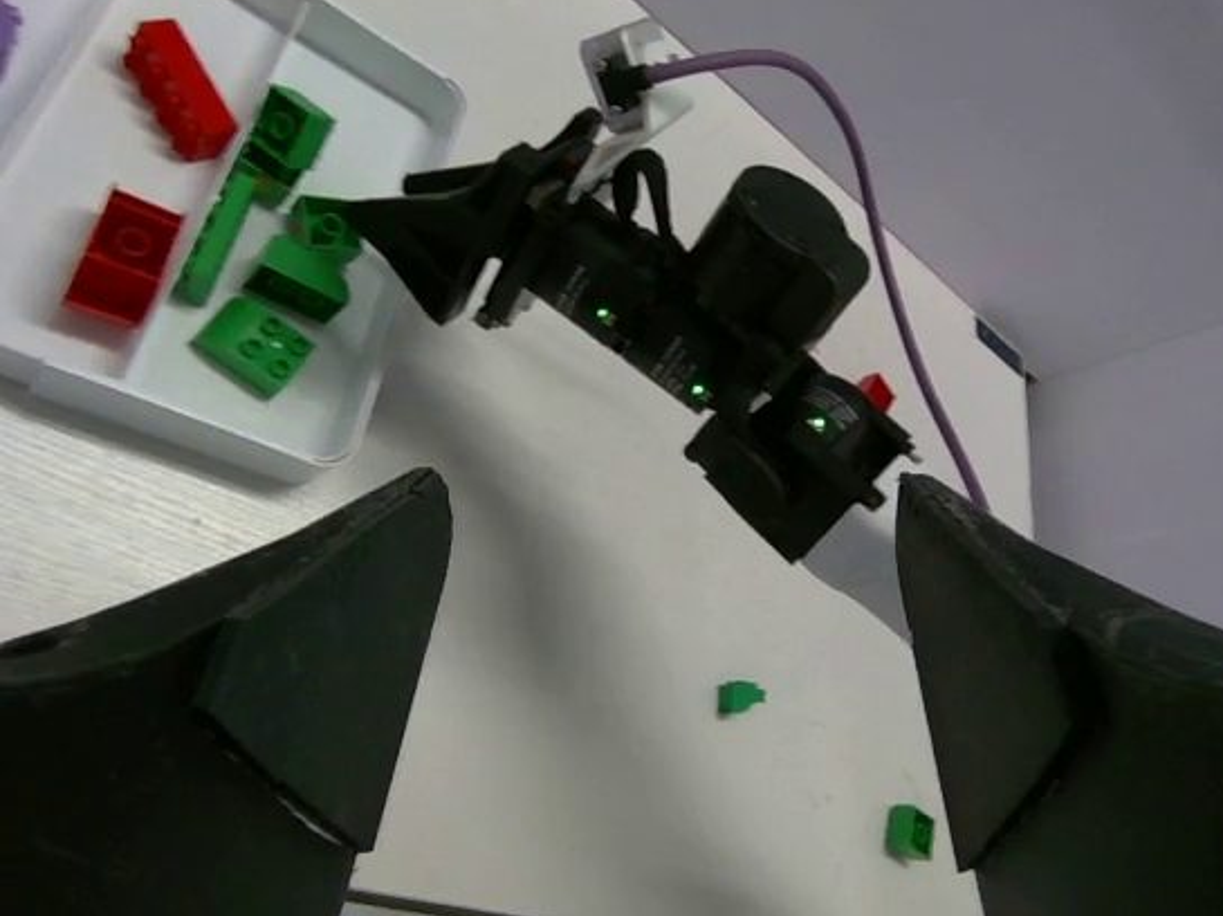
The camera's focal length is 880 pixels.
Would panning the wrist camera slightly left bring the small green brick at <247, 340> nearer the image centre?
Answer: Yes.
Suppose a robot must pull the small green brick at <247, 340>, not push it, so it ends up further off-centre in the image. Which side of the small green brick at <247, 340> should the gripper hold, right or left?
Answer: Left.
